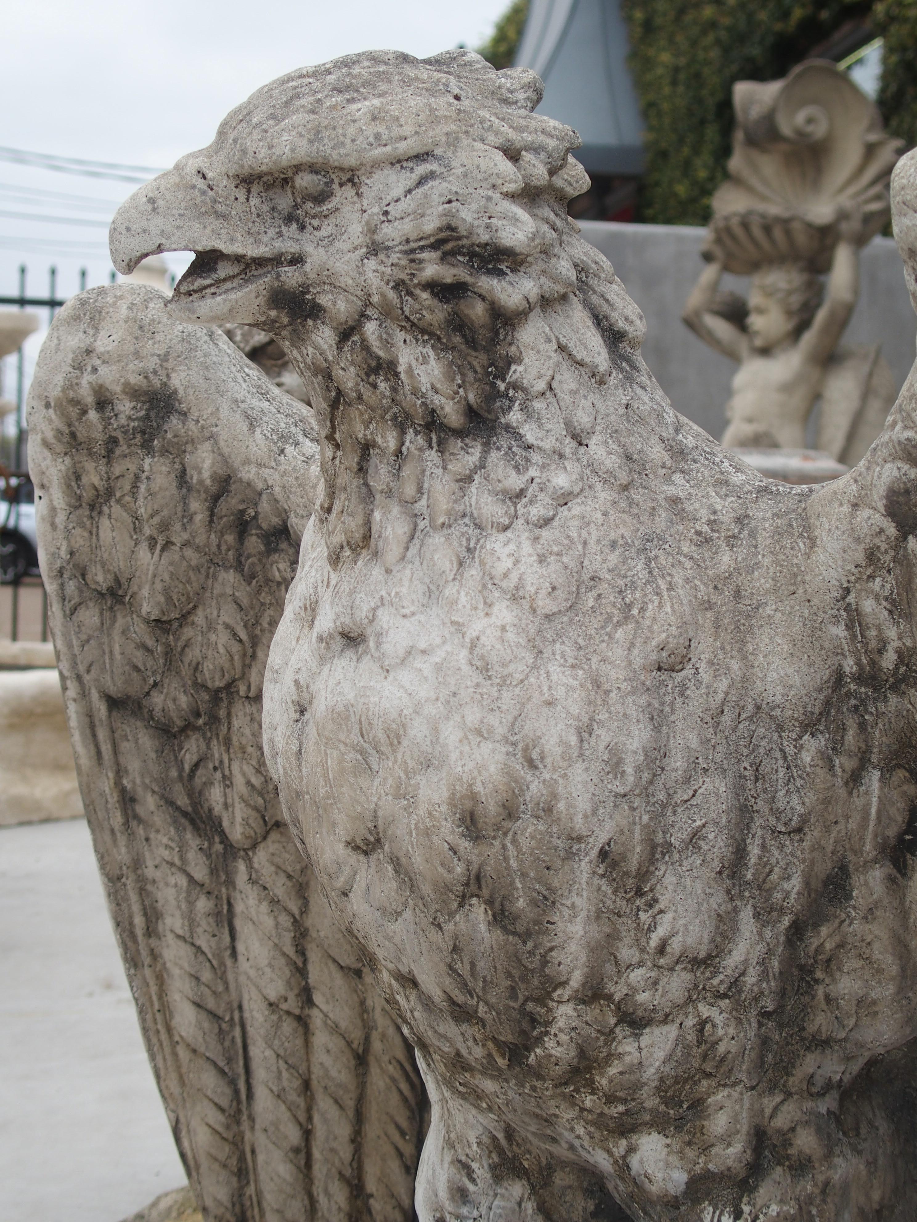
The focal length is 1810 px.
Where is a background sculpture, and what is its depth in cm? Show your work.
Pixel: (784, 256)
Edge pixels: (795, 446), (802, 65)
Apparent size = √((802 − 795)² + (446 − 65)²) = 381 px
Physical size ≈ 75.0 cm
Depth = focal length × physical size ÷ apparent size = 1810 × 75.0 ÷ 381 = 356.3 cm
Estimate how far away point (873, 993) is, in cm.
172.2
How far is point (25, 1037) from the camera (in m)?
2.60
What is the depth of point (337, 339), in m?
1.72
